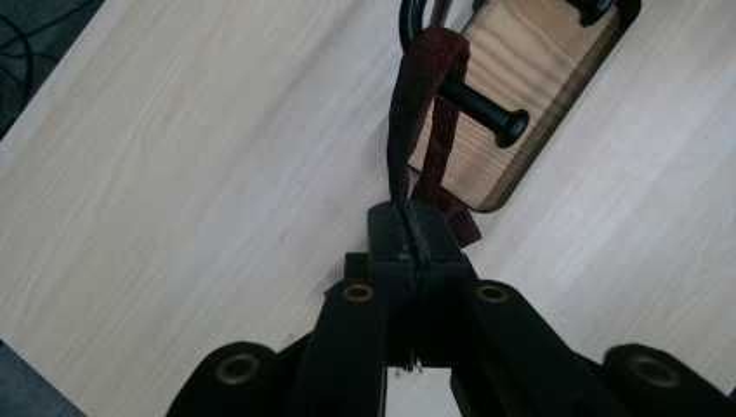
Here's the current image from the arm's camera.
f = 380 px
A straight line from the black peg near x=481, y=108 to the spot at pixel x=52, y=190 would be 38 cm long.
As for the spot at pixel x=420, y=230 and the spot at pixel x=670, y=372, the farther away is the spot at pixel x=420, y=230.
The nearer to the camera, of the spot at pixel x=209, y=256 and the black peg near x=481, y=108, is the black peg near x=481, y=108.
